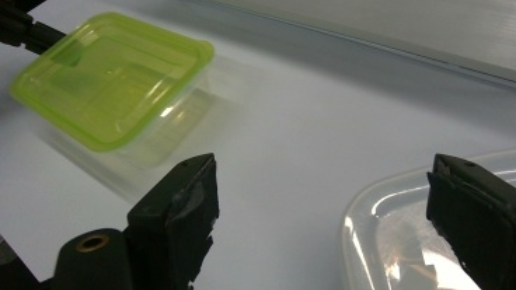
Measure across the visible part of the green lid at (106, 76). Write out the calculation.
Actual span ≈ 10.7 cm
Edge pixels: (58, 125), (156, 27)
Apparent span = √((156 − 58)² + (125 − 27)²) = 139 px
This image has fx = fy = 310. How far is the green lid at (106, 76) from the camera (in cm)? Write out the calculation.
Distance from the camera = focal length × actual span / apparent span = 310 × 10.7 / 139 = 23.9 cm
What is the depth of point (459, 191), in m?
0.082
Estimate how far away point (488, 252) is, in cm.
7.2
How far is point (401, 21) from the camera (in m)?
0.262
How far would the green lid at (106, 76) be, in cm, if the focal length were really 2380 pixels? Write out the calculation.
Distance from the camera = focal length × actual span / apparent span = 2380 × 10.7 / 139 = 183.2 cm
